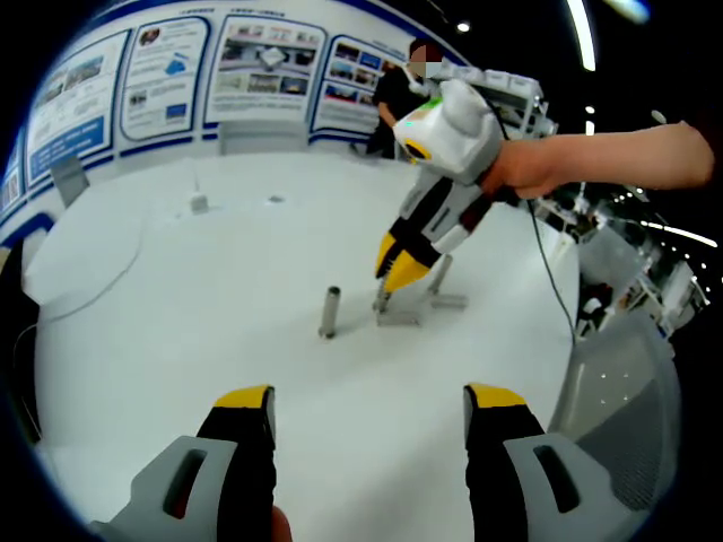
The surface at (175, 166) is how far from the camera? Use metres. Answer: 0.590 metres
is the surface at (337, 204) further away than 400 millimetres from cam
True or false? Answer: true
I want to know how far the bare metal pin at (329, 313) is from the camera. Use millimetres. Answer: 206 millimetres
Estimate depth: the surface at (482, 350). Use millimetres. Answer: 254 millimetres
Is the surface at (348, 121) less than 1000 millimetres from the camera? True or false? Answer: false
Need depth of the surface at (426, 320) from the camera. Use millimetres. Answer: 278 millimetres
